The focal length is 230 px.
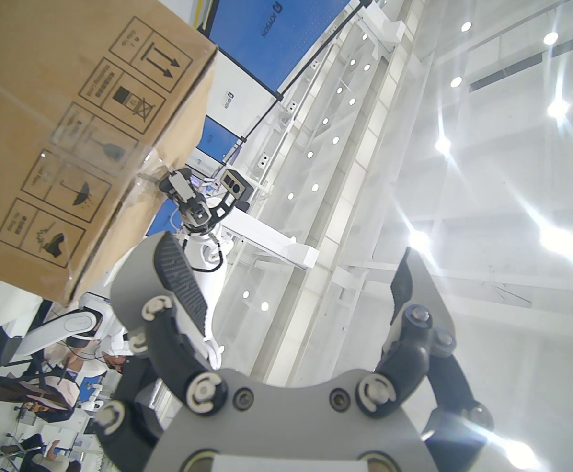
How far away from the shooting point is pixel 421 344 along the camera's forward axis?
0.071 metres

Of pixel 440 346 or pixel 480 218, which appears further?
pixel 480 218

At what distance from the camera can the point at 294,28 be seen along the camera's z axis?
6.736ft

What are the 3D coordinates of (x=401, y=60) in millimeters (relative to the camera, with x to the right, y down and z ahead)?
(3319, -5101, 6318)

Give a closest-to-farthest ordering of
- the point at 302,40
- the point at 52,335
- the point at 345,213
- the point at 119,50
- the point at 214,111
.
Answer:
the point at 119,50 < the point at 52,335 < the point at 302,40 < the point at 214,111 < the point at 345,213

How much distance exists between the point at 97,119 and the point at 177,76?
5.8cm

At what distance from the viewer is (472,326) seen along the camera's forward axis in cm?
393.3

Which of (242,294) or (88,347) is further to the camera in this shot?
(242,294)

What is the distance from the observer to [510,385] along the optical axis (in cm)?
323.0

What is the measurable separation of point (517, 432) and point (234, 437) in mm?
5532

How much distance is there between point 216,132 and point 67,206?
451.5 centimetres

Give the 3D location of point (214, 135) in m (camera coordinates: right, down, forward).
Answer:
(-1.315, -1.858, 4.214)

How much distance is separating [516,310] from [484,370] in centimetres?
116.9

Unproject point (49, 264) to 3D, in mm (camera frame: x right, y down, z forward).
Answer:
(-153, 18, 141)

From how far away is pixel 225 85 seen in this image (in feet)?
10.010

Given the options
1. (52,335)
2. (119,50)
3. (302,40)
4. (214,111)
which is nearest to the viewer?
(119,50)

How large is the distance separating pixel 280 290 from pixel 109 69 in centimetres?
697.0

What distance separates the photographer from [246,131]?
3.783m

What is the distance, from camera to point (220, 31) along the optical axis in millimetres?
2381

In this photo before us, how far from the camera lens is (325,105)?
7.402 meters

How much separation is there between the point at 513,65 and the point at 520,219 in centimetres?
319.7

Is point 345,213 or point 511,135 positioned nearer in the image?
point 511,135

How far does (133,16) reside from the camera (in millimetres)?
135
